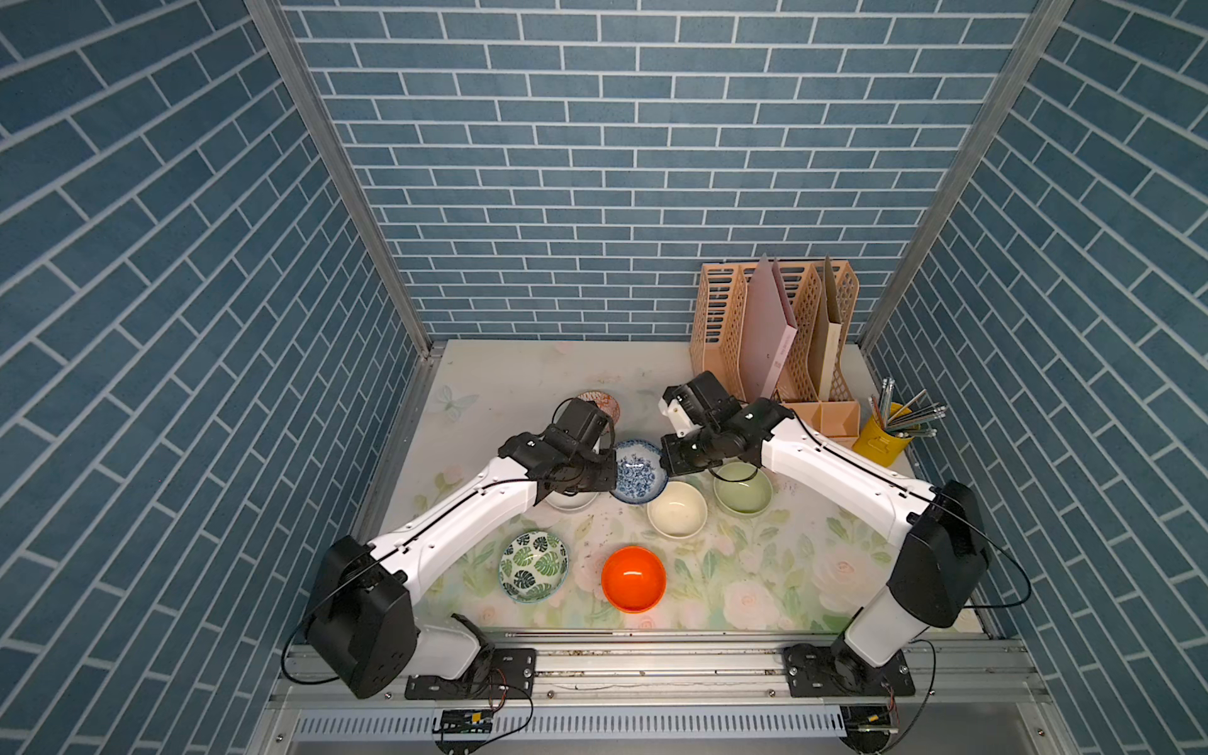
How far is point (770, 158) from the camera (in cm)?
89.2
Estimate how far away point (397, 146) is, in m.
0.877
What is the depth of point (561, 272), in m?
1.094
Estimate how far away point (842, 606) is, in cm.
83.4
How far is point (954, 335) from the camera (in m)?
0.938
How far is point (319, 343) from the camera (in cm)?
85.1
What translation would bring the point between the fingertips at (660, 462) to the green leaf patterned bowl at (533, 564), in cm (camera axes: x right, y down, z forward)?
-23.5, 19.3, 2.5
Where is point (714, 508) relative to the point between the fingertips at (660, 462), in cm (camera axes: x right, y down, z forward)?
11.6, 11.0, 10.5
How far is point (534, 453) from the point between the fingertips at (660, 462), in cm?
31.3
